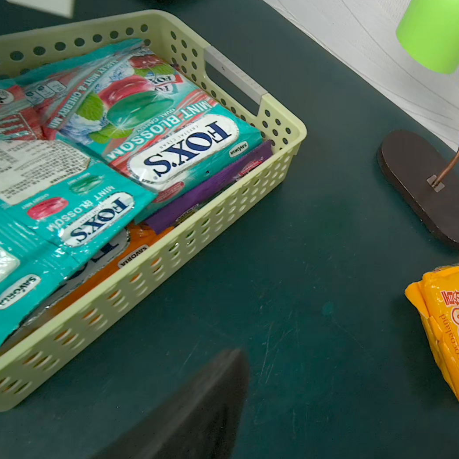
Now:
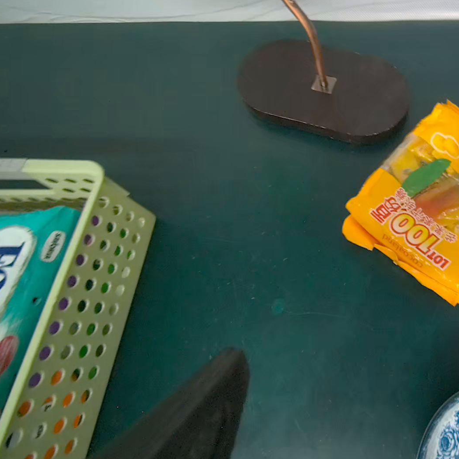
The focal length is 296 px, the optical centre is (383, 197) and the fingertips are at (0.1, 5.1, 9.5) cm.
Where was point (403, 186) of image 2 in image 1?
out of view
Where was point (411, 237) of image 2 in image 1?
out of view
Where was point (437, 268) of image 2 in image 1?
out of view
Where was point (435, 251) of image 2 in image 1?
out of view
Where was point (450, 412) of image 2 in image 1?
out of view
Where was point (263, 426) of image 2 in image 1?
[269, 395]
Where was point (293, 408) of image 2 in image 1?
[297, 401]
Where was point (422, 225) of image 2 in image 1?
out of view
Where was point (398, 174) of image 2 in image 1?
out of view
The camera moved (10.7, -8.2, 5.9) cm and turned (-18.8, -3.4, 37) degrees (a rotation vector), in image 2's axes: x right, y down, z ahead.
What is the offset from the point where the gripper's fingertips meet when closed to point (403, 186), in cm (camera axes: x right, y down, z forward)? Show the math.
Same point in image 1: out of view, so can't triangulate
Estimated depth ≈ 28.9 cm
Right of the camera = (x - centre x) * depth / focal length = (403 - 383) * 28.9 / 296 = 2.0 cm
Down from the camera = (y - centre y) * depth / focal length = (186 - 197) * 28.9 / 296 = -1.1 cm
Offset = (right, down, depth) - fingertips = (2.0, -1.1, 28.9) - (0.1, 5.1, 9.5) = (1.9, -6.2, 19.4) cm
Between the fingers? no
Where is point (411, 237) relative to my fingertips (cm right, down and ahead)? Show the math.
Same point in image 1: out of view, so can't triangulate
Estimated depth ≈ 26.5 cm
Right of the camera ≈ 2.5 cm
Down from the camera ≈ 3.3 cm
Offset = (right, down, depth) - fingertips = (2.5, 3.3, 26.5) - (0.1, 5.1, 9.5) = (2.4, -1.8, 17.0) cm
Between the fingers? no
